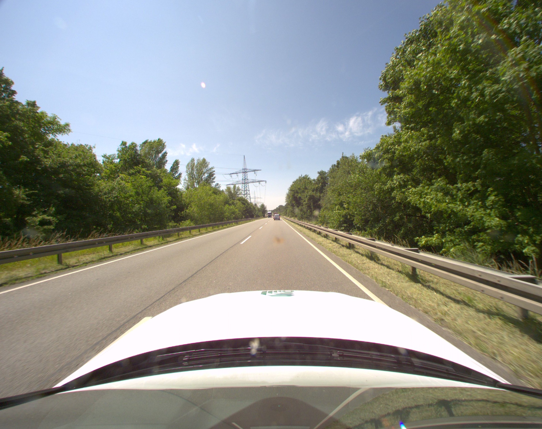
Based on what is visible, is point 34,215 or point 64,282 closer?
point 64,282

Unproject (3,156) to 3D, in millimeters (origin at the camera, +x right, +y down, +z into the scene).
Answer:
(-14164, -2926, 10594)

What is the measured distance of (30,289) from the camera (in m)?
4.46

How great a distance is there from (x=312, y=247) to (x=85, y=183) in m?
14.4

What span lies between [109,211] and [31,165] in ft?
19.2

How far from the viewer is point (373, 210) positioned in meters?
14.2

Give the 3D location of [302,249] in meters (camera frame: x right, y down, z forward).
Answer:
(1.21, 1.55, 8.77)

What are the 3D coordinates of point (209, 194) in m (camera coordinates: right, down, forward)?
(-11.06, -3.16, 34.38)

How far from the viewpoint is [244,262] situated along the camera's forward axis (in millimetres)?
6505

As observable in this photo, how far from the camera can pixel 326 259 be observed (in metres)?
6.78

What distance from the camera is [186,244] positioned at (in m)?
11.1

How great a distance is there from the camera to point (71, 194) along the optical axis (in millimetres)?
11966

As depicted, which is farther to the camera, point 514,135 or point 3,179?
point 3,179

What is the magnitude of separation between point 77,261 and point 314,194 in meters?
32.5

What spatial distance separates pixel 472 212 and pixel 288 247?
6.51 m

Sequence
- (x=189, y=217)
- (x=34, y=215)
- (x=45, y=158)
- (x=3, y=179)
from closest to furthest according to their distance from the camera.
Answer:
(x=3, y=179) < (x=34, y=215) < (x=45, y=158) < (x=189, y=217)

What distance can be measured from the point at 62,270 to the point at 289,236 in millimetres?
10894

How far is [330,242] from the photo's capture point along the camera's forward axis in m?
10.2

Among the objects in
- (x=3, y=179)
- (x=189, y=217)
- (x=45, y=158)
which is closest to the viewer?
(x=3, y=179)

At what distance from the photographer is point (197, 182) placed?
6181 centimetres

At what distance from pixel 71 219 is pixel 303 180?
5043 cm

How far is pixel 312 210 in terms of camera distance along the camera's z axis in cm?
3805

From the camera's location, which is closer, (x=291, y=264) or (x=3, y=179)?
(x=291, y=264)
